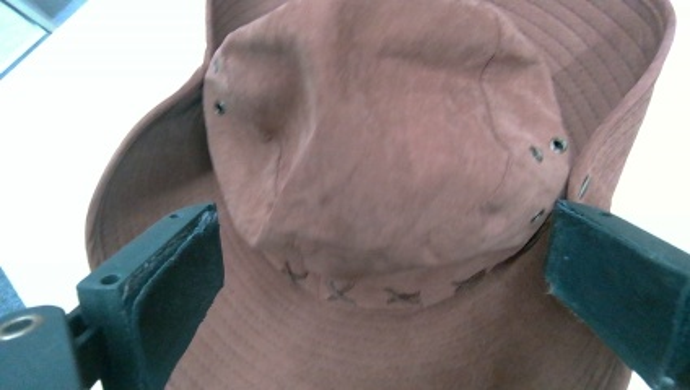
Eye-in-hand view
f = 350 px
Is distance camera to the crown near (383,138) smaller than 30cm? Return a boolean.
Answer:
true
